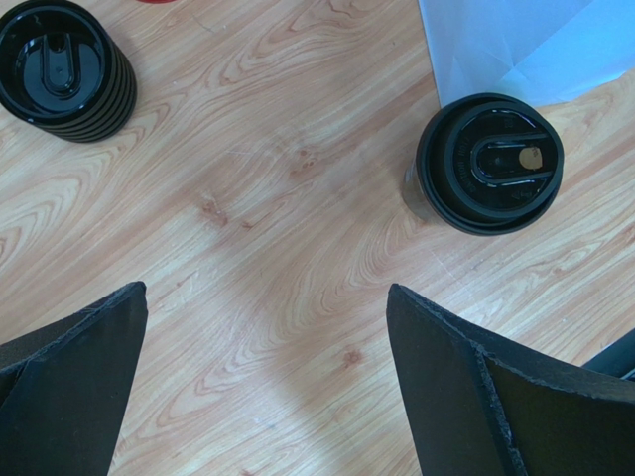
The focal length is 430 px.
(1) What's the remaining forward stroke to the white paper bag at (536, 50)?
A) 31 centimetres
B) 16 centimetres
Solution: B
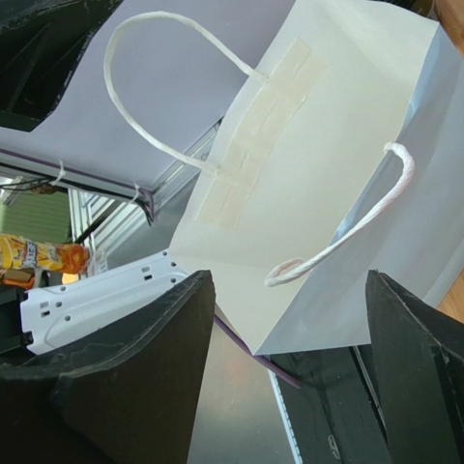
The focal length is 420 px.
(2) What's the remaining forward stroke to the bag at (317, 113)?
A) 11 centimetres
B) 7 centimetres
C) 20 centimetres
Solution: C
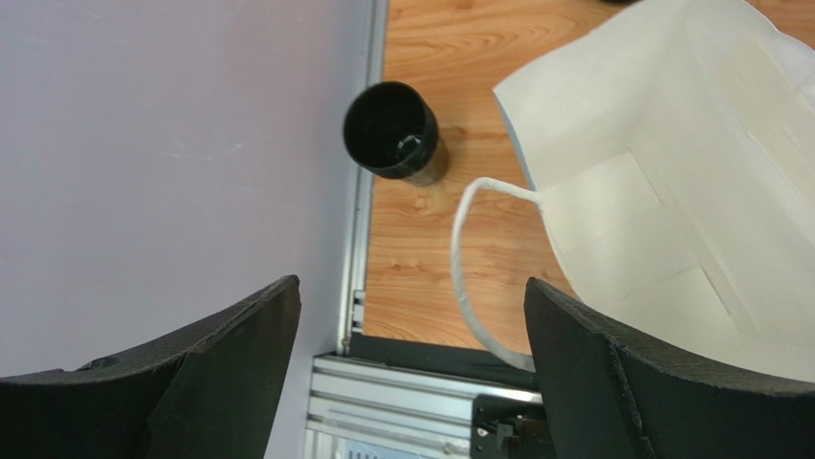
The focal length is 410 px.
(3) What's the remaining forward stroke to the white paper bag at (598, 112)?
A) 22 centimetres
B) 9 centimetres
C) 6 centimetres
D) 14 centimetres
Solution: D
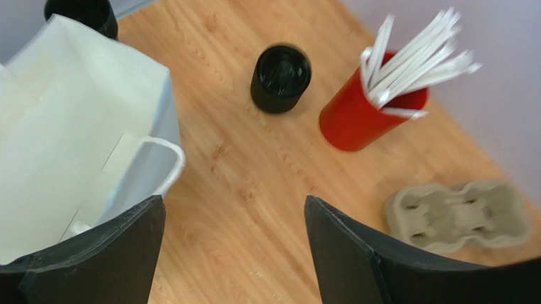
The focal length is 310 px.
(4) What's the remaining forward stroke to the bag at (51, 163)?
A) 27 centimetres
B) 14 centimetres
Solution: B
